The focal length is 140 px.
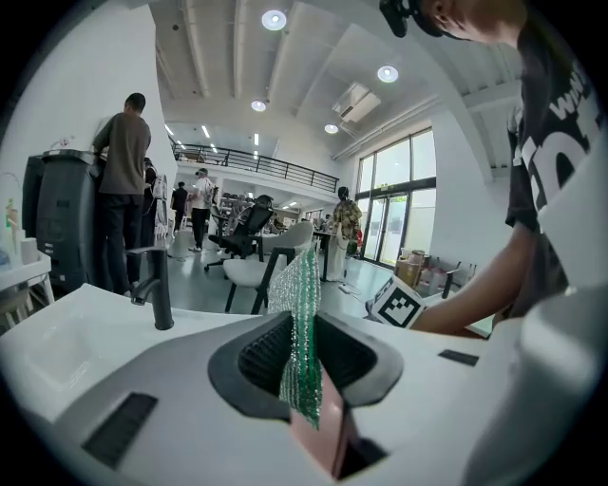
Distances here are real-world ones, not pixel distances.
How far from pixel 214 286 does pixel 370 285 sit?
229.8cm

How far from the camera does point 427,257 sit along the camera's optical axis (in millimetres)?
2356

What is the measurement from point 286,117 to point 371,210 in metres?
4.914

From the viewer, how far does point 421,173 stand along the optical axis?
3.010 meters

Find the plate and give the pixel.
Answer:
(318, 427)

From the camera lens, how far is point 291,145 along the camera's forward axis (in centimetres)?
531.7

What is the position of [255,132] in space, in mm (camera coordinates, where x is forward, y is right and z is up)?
(4668, -1840, 4302)

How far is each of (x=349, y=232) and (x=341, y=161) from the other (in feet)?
18.591

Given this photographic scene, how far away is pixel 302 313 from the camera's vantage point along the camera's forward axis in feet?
0.320

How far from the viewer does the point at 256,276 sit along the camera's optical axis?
72.4cm

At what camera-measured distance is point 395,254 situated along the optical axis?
3579 millimetres

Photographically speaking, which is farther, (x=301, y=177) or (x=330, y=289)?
(x=301, y=177)

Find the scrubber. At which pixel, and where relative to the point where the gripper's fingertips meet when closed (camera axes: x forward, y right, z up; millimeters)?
(300,322), offset (-14, -9, -6)

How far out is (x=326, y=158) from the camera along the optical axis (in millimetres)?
5954

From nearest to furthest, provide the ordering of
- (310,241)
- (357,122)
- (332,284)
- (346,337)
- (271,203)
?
(346,337) → (310,241) → (271,203) → (332,284) → (357,122)

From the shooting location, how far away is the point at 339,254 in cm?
224.4

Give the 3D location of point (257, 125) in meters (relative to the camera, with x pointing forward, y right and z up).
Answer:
(4.539, -1.712, 4.523)

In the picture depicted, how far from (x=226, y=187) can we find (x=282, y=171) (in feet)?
7.897

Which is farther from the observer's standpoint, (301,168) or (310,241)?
(301,168)
